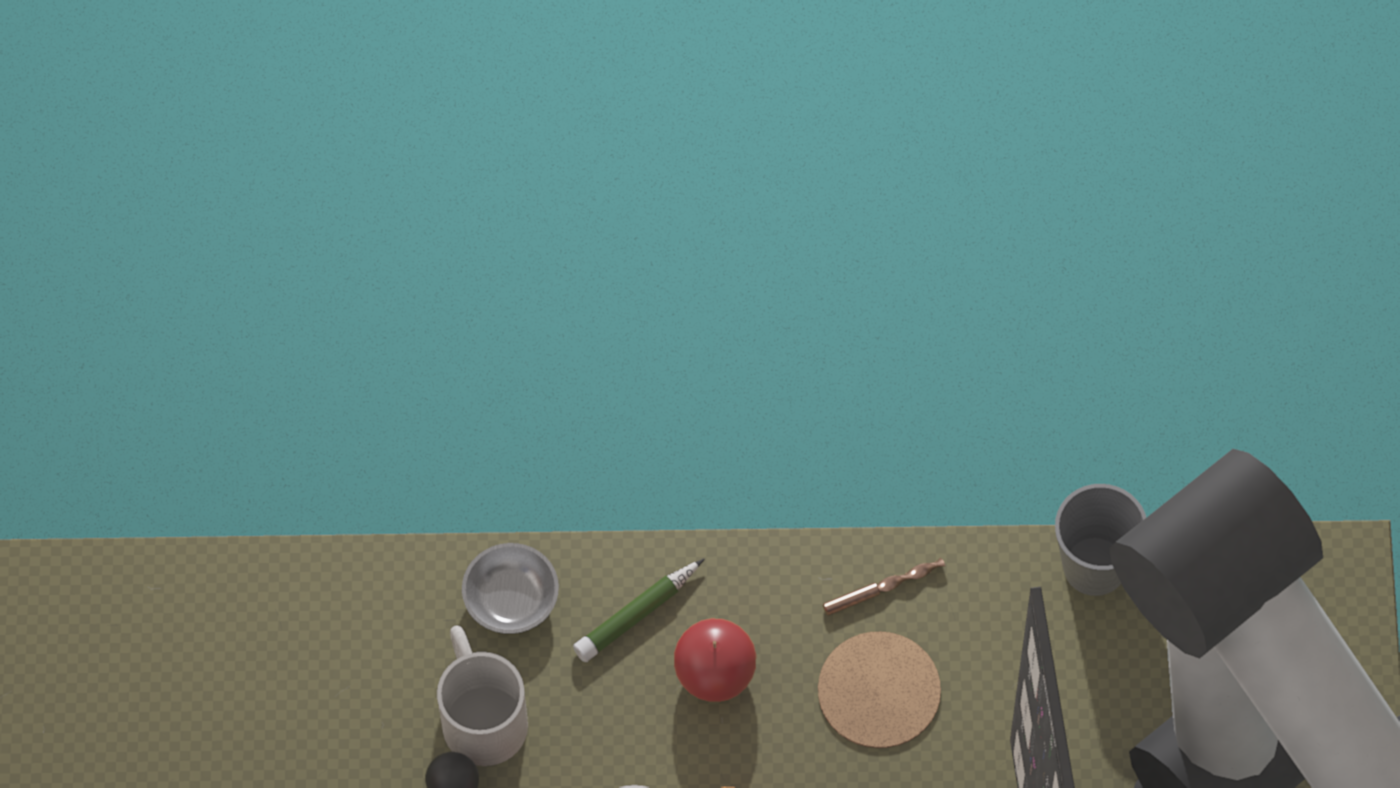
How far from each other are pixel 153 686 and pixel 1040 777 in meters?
0.759

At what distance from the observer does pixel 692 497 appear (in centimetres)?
489.3

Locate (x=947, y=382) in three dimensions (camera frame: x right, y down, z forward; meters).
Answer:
(0.239, -0.011, 4.938)

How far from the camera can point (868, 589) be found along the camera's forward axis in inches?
162.00

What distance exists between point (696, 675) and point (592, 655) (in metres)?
0.098

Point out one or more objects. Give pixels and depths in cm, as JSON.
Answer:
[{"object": "coaster", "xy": [879, 690], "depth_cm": 408.8}, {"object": "mug", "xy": [482, 705], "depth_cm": 408.6}]

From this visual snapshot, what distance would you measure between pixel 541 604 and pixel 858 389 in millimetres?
884

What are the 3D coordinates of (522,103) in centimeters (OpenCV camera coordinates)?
(-17.6, -28.7, 506.2)

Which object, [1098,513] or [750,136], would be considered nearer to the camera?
[1098,513]

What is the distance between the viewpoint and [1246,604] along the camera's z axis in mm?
3558

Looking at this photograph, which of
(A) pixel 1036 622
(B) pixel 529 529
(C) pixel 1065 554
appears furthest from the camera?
(B) pixel 529 529

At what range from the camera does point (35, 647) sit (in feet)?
13.497

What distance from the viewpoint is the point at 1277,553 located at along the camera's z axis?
355.7 cm

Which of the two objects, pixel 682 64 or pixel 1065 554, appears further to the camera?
pixel 682 64

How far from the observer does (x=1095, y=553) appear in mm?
4133

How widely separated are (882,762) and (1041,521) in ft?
2.786

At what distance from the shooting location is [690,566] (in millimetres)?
4123

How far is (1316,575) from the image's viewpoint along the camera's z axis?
4.127m
